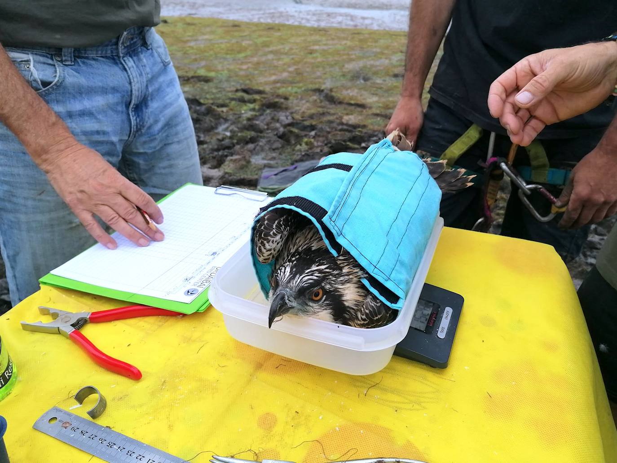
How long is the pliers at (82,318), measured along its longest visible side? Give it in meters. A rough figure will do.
0.19 meters

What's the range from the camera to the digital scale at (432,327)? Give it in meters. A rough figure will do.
0.63 meters

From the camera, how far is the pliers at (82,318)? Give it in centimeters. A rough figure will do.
64 centimeters

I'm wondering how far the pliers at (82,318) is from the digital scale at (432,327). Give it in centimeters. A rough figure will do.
42 centimeters

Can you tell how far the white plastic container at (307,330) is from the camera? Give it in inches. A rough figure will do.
21 inches

